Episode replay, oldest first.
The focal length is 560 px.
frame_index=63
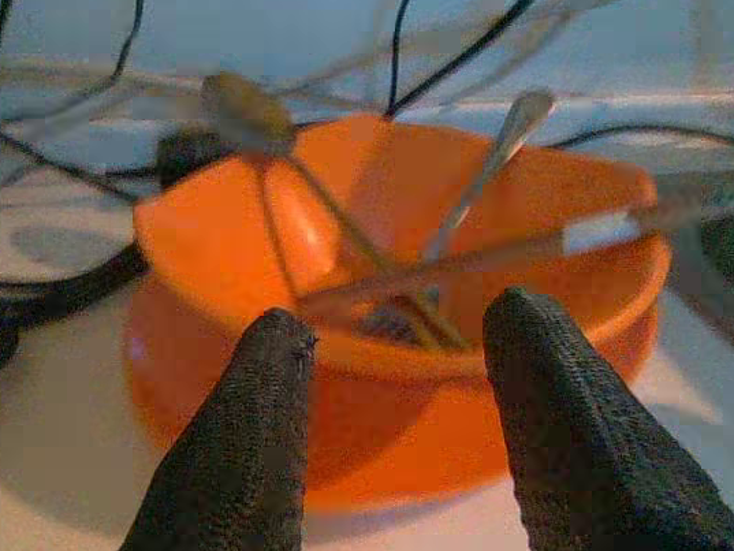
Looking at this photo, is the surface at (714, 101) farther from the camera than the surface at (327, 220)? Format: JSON {"result": true}
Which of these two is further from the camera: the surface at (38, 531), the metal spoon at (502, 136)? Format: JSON {"result": "metal spoon at (502, 136)"}
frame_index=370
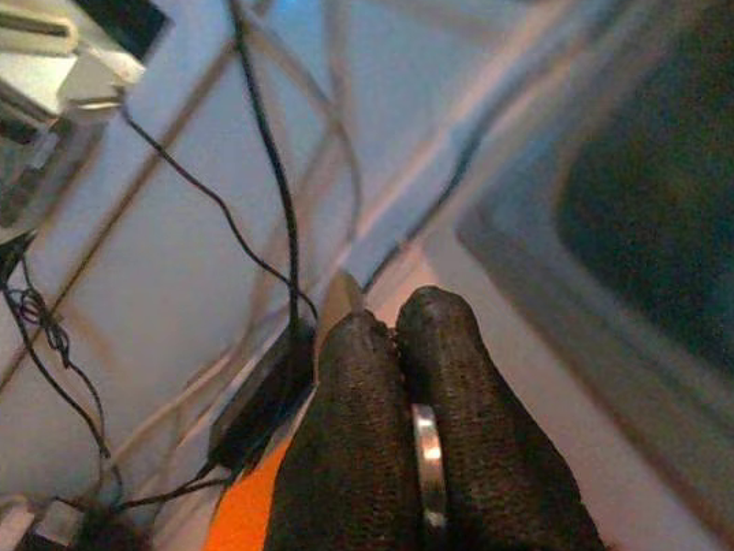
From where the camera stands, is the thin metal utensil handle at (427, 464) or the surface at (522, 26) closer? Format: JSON {"result": "thin metal utensil handle at (427, 464)"}
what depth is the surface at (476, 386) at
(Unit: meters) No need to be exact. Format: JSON {"result_m": 0.07}
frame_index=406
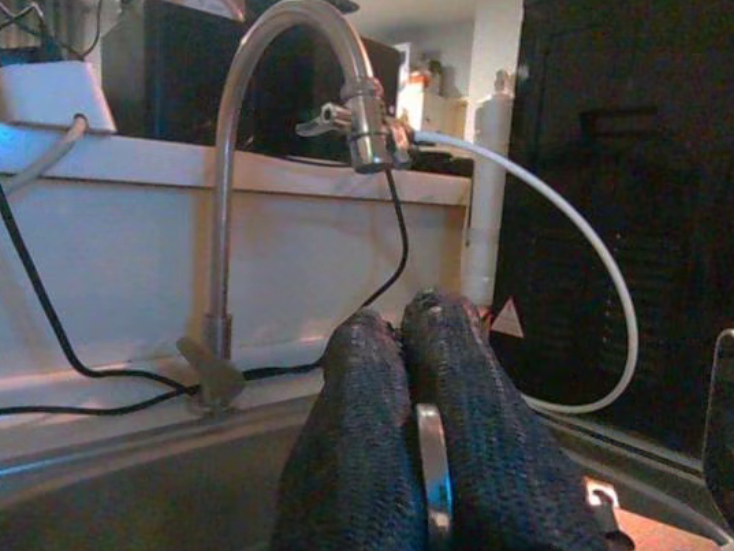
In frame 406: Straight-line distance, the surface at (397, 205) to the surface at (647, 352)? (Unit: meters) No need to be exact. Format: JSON {"result_m": 0.29}
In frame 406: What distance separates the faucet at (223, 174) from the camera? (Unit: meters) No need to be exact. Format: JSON {"result_m": 0.48}
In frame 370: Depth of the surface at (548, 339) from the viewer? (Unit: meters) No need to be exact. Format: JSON {"result_m": 0.25}
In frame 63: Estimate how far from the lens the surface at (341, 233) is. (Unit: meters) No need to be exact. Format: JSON {"result_m": 0.28}
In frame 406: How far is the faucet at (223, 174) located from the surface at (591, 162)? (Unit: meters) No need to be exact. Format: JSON {"result_m": 0.34}
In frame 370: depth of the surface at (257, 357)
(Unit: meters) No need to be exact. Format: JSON {"result_m": 0.49}
